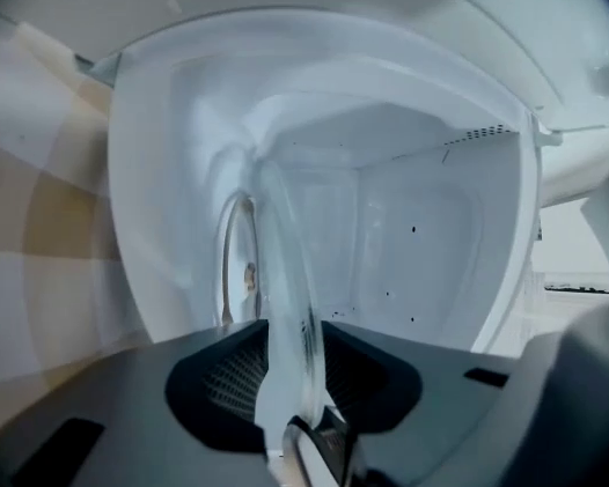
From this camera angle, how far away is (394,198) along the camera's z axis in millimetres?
220

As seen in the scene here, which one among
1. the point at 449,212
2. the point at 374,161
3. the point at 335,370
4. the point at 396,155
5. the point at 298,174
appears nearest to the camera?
the point at 335,370

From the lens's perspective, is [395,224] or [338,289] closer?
[395,224]

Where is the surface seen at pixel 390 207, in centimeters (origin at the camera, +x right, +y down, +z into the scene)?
(12.2, -5.0, 23.2)

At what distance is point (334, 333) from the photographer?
0.270 feet

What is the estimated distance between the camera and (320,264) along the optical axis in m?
0.340

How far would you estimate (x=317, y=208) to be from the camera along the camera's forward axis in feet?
1.040

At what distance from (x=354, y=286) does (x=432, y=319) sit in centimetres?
18.7

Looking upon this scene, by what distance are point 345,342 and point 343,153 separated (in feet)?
0.776

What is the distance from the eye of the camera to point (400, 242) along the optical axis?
0.221 metres

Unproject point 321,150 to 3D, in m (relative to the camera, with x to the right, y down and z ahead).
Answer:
(0.025, -0.131, 0.230)

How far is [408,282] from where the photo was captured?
0.206 m

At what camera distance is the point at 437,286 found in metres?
0.154

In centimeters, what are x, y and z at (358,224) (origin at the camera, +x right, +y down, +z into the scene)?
(10.0, -3.4, 31.8)

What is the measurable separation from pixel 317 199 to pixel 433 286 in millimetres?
227

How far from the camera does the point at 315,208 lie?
31.7 cm

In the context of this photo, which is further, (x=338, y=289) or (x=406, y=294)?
(x=338, y=289)

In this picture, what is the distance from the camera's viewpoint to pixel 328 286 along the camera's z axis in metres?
0.350

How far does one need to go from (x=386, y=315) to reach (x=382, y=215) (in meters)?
0.154

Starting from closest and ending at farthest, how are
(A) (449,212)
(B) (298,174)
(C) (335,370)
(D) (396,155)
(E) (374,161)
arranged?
1. (C) (335,370)
2. (A) (449,212)
3. (D) (396,155)
4. (E) (374,161)
5. (B) (298,174)

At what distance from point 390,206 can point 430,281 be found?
11.5cm

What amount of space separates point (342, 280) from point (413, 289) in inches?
6.58

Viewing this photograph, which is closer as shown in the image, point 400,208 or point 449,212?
point 449,212
